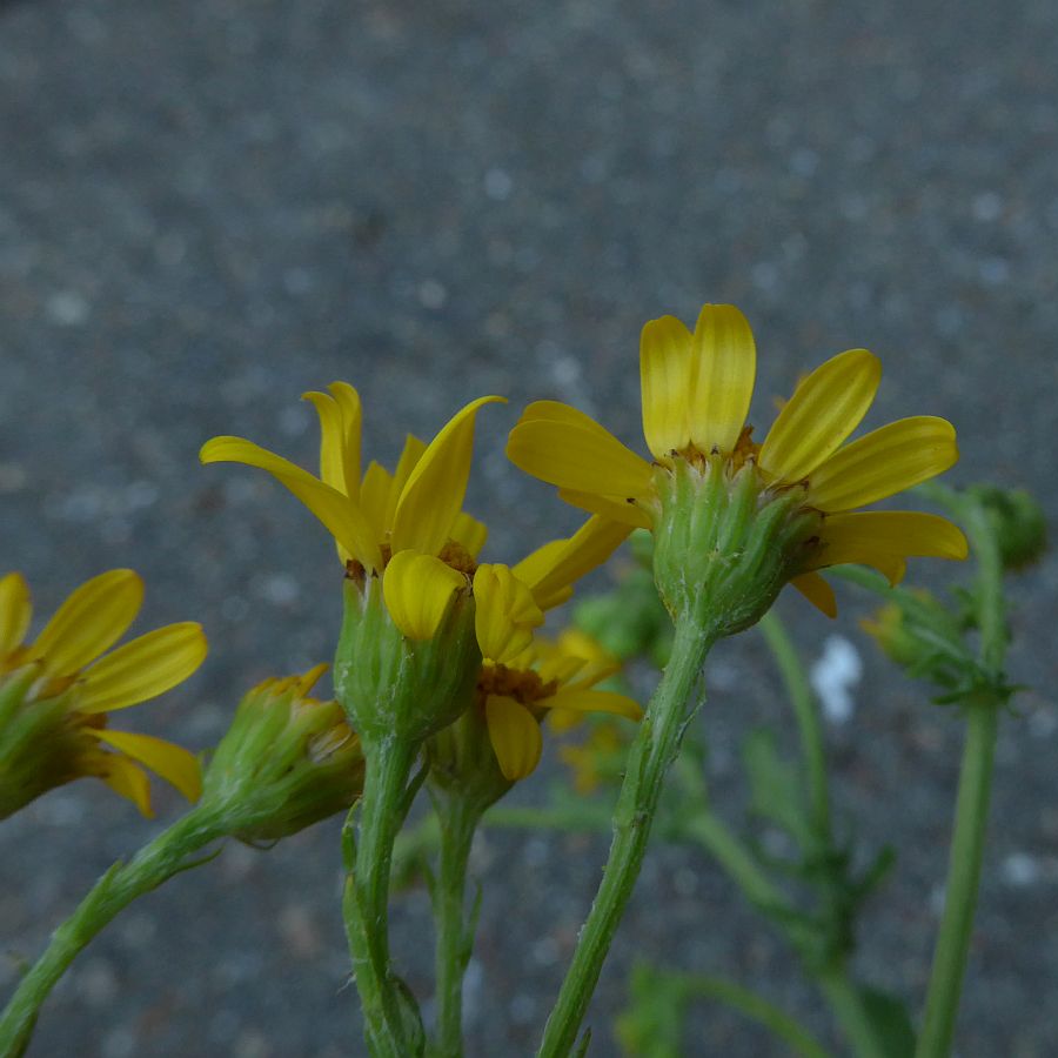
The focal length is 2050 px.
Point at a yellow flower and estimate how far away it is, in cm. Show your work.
Pixel: (778, 466)
Endpoints: (529, 407), (961, 534)
Span in the image = sqrt((961 - 529)^2 + (534 - 407)^2) = 450 px
Real span: about 2.0 cm
Distance = focal length * real span / span in the image = 2050 * 2.0 / 450 = 9.1 cm
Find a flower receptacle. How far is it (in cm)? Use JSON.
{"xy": [727, 543], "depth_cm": 9.1}
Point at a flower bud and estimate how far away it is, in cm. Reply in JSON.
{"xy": [282, 762], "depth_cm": 9.5}
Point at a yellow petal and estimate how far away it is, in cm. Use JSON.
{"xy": [306, 495], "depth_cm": 8.5}
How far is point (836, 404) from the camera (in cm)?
9.1
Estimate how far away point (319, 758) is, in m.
0.096
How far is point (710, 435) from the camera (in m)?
0.093
